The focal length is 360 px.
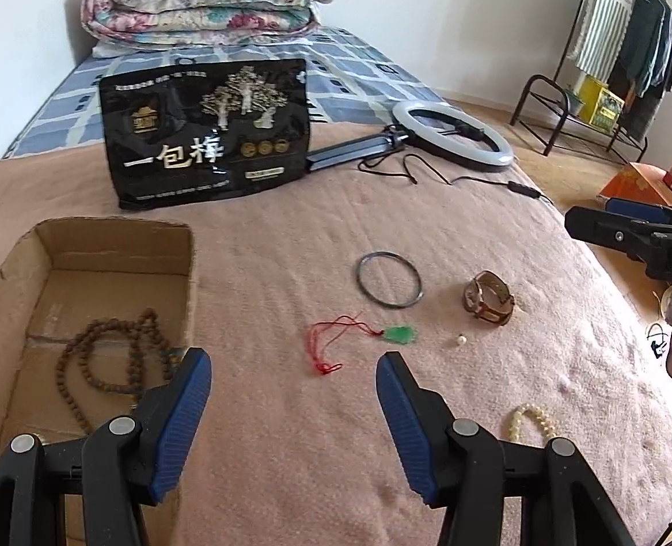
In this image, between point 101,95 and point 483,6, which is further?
point 483,6

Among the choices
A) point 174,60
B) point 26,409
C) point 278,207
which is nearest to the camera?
point 26,409

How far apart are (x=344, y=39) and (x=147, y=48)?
29.10 inches

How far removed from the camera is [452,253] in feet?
1.333

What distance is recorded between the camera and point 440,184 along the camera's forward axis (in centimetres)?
50.7

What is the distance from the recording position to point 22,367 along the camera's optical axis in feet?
0.659

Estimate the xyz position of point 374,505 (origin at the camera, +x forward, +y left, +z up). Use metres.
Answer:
(0.215, -0.033, -0.166)

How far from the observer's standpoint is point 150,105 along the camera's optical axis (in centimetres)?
30.0

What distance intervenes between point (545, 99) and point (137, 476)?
2244 mm

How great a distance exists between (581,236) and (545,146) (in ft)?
6.658

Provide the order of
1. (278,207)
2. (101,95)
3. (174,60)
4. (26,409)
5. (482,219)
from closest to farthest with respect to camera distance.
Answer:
(26,409) < (101,95) < (278,207) < (482,219) < (174,60)

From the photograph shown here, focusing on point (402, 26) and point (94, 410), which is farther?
point (402, 26)

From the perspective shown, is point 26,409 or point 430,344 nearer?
point 26,409

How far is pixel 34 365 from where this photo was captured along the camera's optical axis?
0.676 ft

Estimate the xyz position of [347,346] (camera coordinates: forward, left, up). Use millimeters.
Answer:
(298, -10, -62)

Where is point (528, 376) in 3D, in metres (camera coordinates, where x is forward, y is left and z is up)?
(0.313, -0.199, -0.104)

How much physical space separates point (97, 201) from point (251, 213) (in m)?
0.191

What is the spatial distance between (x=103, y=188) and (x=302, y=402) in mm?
345

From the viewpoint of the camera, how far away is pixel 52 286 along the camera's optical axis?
254mm

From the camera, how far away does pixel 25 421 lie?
175mm

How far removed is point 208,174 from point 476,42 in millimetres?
1920

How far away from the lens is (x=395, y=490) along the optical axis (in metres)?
0.224

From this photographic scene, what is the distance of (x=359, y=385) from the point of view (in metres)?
0.274
